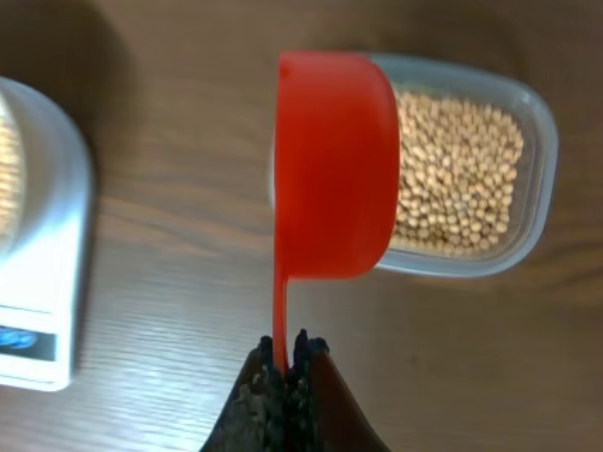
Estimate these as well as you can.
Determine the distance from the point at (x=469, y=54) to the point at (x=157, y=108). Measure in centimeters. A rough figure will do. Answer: around 23 centimeters
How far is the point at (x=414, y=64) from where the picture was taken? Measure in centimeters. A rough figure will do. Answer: around 27 centimeters
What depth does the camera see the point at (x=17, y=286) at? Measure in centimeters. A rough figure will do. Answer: around 32 centimeters
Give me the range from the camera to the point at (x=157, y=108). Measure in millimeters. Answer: around 335 millimeters
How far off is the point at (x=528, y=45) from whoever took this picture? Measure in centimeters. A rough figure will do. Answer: around 34 centimeters
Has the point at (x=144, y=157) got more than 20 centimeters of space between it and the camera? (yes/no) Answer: yes
